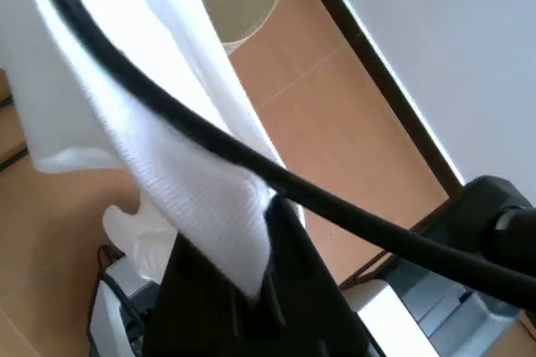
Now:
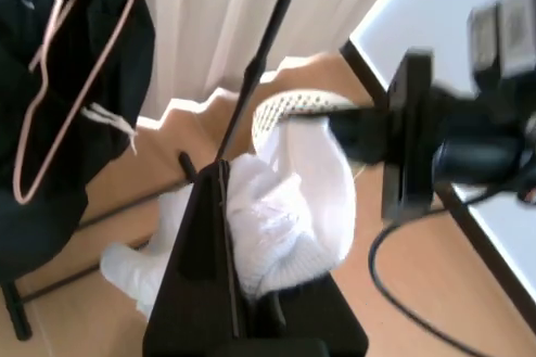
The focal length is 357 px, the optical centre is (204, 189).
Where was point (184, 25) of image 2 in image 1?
out of view
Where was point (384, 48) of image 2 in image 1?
out of view
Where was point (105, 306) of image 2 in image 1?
[16, 212]
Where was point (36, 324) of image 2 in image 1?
out of view
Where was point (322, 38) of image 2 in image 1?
out of view
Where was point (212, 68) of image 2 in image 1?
out of view
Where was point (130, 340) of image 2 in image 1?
[53, 239]
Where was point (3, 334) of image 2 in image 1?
out of view
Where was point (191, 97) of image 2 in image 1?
out of view
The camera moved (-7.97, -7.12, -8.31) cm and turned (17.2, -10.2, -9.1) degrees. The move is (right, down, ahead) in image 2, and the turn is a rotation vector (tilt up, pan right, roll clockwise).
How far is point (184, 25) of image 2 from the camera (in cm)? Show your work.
Same point in image 1: out of view, so can't triangulate
Depth ≈ 114.7 cm
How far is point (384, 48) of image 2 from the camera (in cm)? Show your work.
Same point in image 1: out of view, so can't triangulate
Depth ≈ 155.2 cm
